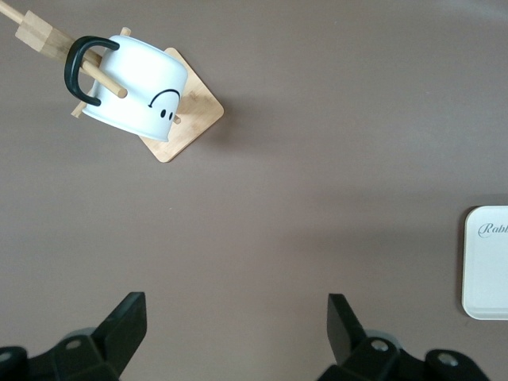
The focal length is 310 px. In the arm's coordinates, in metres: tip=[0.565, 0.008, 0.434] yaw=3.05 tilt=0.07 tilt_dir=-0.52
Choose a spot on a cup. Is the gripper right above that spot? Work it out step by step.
Cup: pixel (154, 78)
Where the gripper would land: (265, 211)
Error right in the image: about -0.096 m
Error up in the image: about 0.168 m
Image right, in the arm's axes = (cos(yaw), sin(yaw)) = (cos(3.05), sin(3.05)) = (-0.996, 0.091)
Image up, in the arm's axes = (-sin(yaw), cos(yaw)) = (-0.091, -0.996)
Move = error right * image right + error up * image up = -0.096 * (-0.996, 0.091) + 0.168 * (-0.091, -0.996) = (0.080, -0.176) m
Goal = tip + move = (0.565, 0.008) + (0.080, -0.176) = (0.645, -0.168) m
Distance to move = sqrt(0.080^2 + (-0.176)^2) = 0.193 m
Lined up (within 0.02 m)? 0.193 >= 0.02, so no
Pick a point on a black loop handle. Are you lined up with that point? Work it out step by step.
Black loop handle: pixel (85, 43)
Where the gripper would land: (265, 211)
Error right in the image: about -0.147 m
Error up in the image: about 0.193 m
Image right, in the arm's axes = (cos(yaw), sin(yaw)) = (cos(3.05), sin(3.05)) = (-0.996, 0.091)
Image up, in the arm's axes = (-sin(yaw), cos(yaw)) = (-0.091, -0.996)
Move = error right * image right + error up * image up = -0.147 * (-0.996, 0.091) + 0.193 * (-0.091, -0.996) = (0.129, -0.206) m
Goal = tip + move = (0.565, 0.008) + (0.129, -0.206) = (0.694, -0.198) m
Distance to move = sqrt(0.129^2 + (-0.206)^2) = 0.243 m
Lined up (within 0.02 m)? 0.243 >= 0.02, so no
